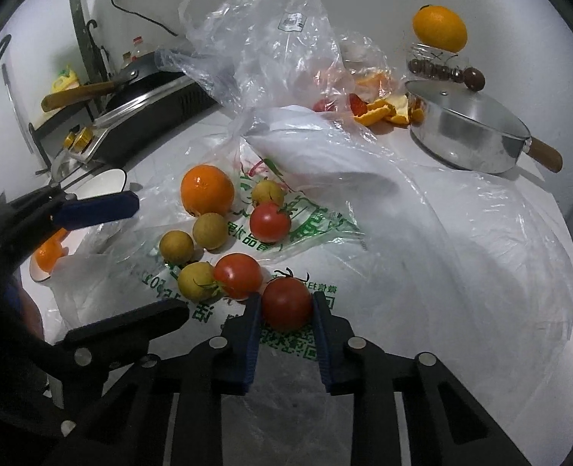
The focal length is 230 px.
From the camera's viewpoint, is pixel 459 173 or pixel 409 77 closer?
pixel 459 173

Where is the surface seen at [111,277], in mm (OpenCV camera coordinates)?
(-152, 38, 159)

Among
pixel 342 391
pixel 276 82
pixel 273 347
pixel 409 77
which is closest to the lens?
pixel 342 391

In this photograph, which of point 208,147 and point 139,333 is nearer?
point 139,333

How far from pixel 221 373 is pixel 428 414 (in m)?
0.066

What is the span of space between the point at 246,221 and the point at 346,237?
0.078 metres

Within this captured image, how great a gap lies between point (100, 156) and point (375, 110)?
1.266 ft

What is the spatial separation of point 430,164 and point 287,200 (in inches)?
6.47

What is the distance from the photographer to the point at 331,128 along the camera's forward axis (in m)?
0.134

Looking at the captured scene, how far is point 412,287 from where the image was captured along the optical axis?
4.54 inches

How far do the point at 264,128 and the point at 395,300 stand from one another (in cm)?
13.0

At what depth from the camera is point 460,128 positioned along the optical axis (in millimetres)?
162

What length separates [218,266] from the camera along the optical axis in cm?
13.0

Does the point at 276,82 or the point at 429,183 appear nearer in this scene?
the point at 429,183

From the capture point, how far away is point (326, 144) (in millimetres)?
134

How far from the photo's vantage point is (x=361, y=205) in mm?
137

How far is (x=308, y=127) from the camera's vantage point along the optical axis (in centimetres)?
13.6

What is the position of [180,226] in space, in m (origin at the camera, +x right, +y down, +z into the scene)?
(-0.092, -0.006, 0.189)

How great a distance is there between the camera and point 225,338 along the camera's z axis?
0.083 m

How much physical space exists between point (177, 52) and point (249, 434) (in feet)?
1.846

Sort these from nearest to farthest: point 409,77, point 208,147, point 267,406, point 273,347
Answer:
point 267,406 < point 273,347 < point 208,147 < point 409,77

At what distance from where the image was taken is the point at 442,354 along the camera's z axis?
0.090 metres

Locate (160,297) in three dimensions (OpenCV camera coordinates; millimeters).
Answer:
(-89, 46, 145)
